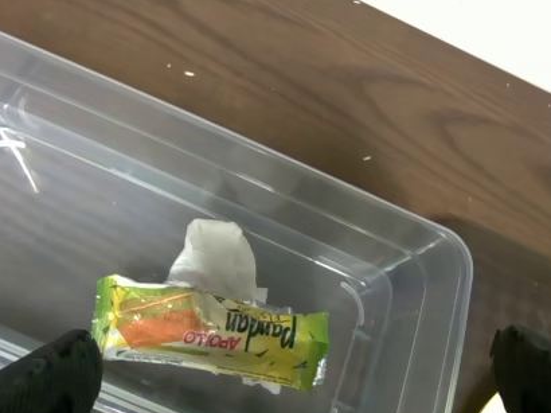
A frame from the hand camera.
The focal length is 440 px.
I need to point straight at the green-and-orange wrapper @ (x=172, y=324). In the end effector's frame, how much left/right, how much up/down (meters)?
0.067 m left and 0.098 m down.

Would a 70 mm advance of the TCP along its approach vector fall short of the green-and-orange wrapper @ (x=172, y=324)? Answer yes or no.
Yes.

